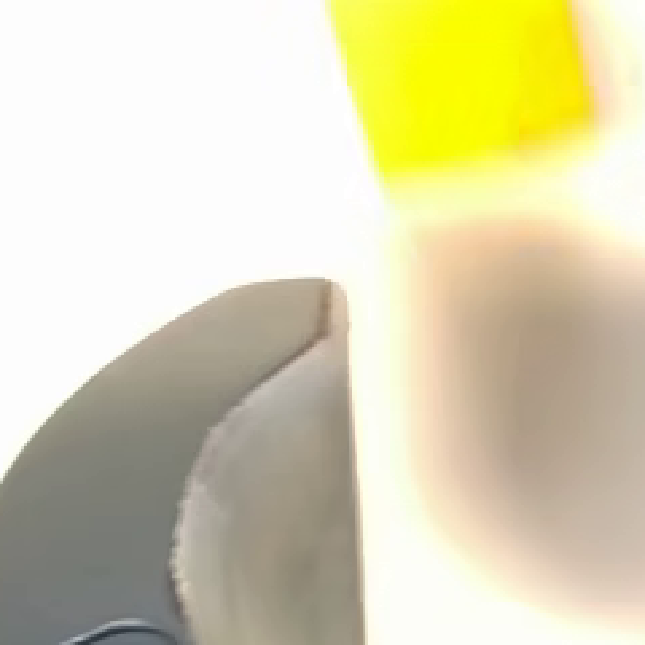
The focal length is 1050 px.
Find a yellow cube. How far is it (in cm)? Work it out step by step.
Pixel: (460, 44)
Edges: (351, 85), (575, 21)
Size in the image = sqrt((575 - 351)^2 + (85 - 21)^2) = 233 px
Physical size ≈ 4.7 cm
Depth = focal length * physical size / size in the image = 1050 * 4.7 / 233 = 21.2 cm
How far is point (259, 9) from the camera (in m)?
0.214
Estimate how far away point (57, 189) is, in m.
0.235
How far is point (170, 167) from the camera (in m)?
0.231
